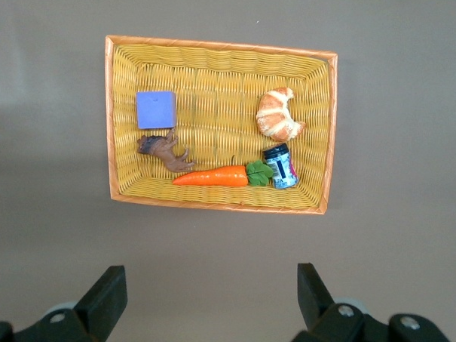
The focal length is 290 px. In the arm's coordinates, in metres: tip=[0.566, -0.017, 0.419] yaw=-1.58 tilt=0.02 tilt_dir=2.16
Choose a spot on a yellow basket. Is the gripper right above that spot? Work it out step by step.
Yellow basket: pixel (219, 81)
Going straight down, the gripper lands at: (228, 167)
Offset right in the image ~ -0.013 m
Offset up in the image ~ 0.161 m
Image right, in the arm's axes = (cos(yaw), sin(yaw)) = (cos(-1.58), sin(-1.58)) = (-0.009, -1.000)
Image up, in the arm's axes = (-sin(yaw), cos(yaw)) = (1.000, -0.009)
Move = offset right * image right + offset up * image up = -0.013 * (-0.009, -1.000) + 0.161 * (1.000, -0.009) = (0.161, 0.012) m
Goal = tip + move = (0.566, -0.017) + (0.161, 0.012) = (0.727, -0.005) m
Distance to move = sqrt(0.161**2 + 0.012**2) = 0.161 m
Lined up (within 0.02 m)? 0.161 >= 0.02, so no
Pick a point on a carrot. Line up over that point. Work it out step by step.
Carrot: pixel (228, 175)
Going straight down, the gripper lands at: (228, 167)
Offset right in the image ~ -0.001 m
Offset up in the image ~ -0.014 m
Image right, in the arm's axes = (cos(yaw), sin(yaw)) = (cos(-1.58), sin(-1.58)) = (-0.009, -1.000)
Image up, in the arm's axes = (-sin(yaw), cos(yaw)) = (1.000, -0.009)
Move = offset right * image right + offset up * image up = -0.001 * (-0.009, -1.000) + (-0.014) * (1.000, -0.009) = (-0.014, 0.001) m
Goal = tip + move = (0.566, -0.017) + (-0.014, 0.001) = (0.552, -0.016) m
Distance to move = sqrt((-0.014)**2 + 0.001**2) = 0.014 m
Lined up before the move (within 0.02 m)? 0.014 < 0.02, so yes
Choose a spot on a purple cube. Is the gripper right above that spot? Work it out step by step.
Purple cube: pixel (156, 106)
Going straight down, the gripper lands at: (228, 167)
Offset right in the image ~ -0.119 m
Offset up in the image ~ 0.113 m
Image right, in the arm's axes = (cos(yaw), sin(yaw)) = (cos(-1.58), sin(-1.58)) = (-0.009, -1.000)
Image up, in the arm's axes = (-sin(yaw), cos(yaw)) = (1.000, -0.009)
Move = offset right * image right + offset up * image up = -0.119 * (-0.009, -1.000) + 0.113 * (1.000, -0.009) = (0.114, 0.118) m
Goal = tip + move = (0.566, -0.017) + (0.114, 0.118) = (0.680, 0.101) m
Distance to move = sqrt(0.114**2 + 0.118**2) = 0.164 m
Lined up (within 0.02 m)? 0.164 >= 0.02, so no
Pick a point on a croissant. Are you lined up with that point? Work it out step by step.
Croissant: pixel (276, 124)
Going straight down, the gripper lands at: (228, 167)
Offset right in the image ~ 0.088 m
Offset up in the image ~ 0.078 m
Image right, in the arm's axes = (cos(yaw), sin(yaw)) = (cos(-1.58), sin(-1.58)) = (-0.009, -1.000)
Image up, in the arm's axes = (-sin(yaw), cos(yaw)) = (1.000, -0.009)
Move = offset right * image right + offset up * image up = 0.088 * (-0.009, -1.000) + 0.078 * (1.000, -0.009) = (0.077, -0.089) m
Goal = tip + move = (0.566, -0.017) + (0.077, -0.089) = (0.643, -0.106) m
Distance to move = sqrt(0.077**2 + (-0.089)**2) = 0.118 m
Lined up (within 0.02 m)? 0.118 >= 0.02, so no
